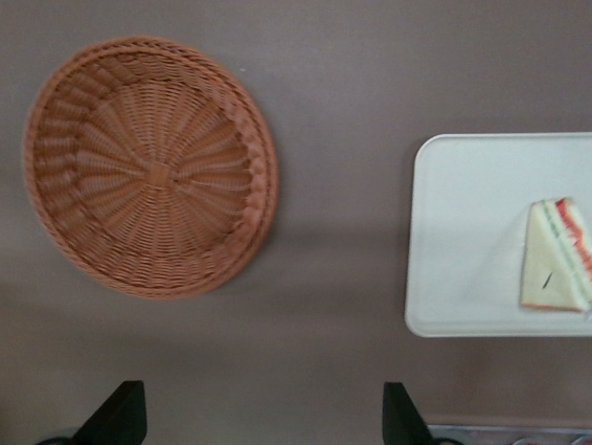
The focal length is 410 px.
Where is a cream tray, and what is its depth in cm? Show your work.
Location: (472, 242)
Opposite edges: (517, 134), (517, 336)
Apparent size = 336 - 134 = 202 px
Actual size ≈ 27.0 cm
Distance from the camera = focal length × actual size / apparent size = 410 × 27.0 / 202 = 54.8 cm
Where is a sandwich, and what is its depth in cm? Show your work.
Location: (568, 258)
Opposite edges: (565, 310), (571, 200)
Apparent size = √((571 - 565)² + (310 - 200)²) = 110 px
Actual size ≈ 13.8 cm
Distance from the camera = focal length × actual size / apparent size = 410 × 13.8 / 110 = 51.4 cm
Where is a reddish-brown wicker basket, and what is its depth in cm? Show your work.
Location: (151, 165)
Opposite edges: (123, 39), (178, 297)
Apparent size = √((178 - 123)² + (297 - 39)²) = 264 px
Actual size ≈ 29.0 cm
Distance from the camera = focal length × actual size / apparent size = 410 × 29.0 / 264 = 45.0 cm
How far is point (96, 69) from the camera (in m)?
0.440
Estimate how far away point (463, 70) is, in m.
0.473
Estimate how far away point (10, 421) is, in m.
0.620
